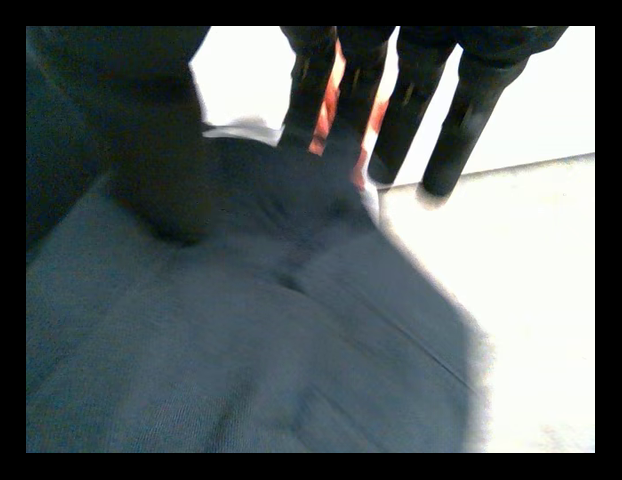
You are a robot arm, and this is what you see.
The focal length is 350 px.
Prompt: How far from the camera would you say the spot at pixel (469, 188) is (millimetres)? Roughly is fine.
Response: Approx. 806 mm

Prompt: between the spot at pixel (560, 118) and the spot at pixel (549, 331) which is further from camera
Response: The spot at pixel (560, 118)

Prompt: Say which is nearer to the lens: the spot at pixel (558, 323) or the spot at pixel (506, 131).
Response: The spot at pixel (558, 323)

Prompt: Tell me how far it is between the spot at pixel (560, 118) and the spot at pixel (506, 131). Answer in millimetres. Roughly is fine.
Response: Approx. 103 mm

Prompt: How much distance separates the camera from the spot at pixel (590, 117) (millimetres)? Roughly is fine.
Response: Approx. 732 mm

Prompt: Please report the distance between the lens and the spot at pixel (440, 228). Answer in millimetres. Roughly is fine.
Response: Approx. 766 mm

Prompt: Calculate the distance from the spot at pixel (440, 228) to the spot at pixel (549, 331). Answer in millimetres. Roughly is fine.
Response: Approx. 284 mm

